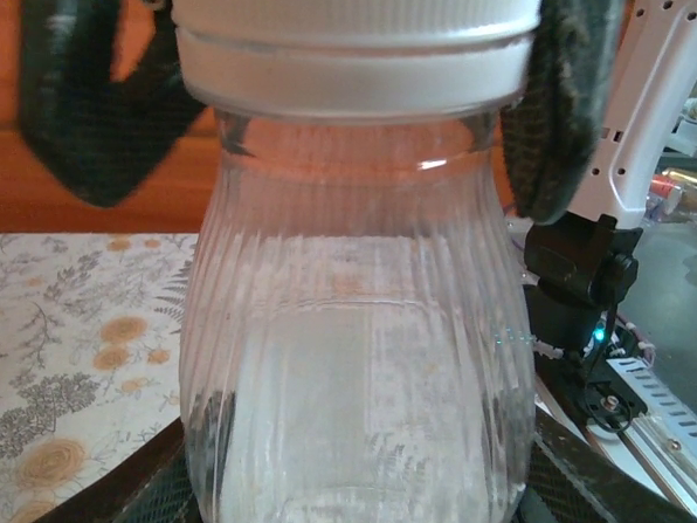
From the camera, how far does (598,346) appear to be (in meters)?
0.43

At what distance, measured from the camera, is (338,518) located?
2.48 inches

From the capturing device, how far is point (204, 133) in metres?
0.61

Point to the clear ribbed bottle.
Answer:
[353, 329]

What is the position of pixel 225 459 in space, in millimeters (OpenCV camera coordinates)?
(-18, 28, 65)

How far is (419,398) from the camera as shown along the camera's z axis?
0.07 m

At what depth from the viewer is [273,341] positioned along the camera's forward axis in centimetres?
6.7

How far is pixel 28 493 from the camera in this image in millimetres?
295

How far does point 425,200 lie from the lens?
68 mm

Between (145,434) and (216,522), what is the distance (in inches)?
12.47

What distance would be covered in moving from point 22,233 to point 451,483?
74.3 cm

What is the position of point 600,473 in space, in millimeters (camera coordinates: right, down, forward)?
(34, 29, 61)

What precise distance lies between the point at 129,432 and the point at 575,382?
1.233 feet

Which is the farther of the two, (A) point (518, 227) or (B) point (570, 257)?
(A) point (518, 227)

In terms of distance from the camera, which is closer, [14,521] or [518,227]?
[14,521]

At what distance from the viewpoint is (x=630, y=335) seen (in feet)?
1.59

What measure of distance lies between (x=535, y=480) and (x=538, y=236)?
1.207 feet

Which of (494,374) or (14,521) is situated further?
(14,521)
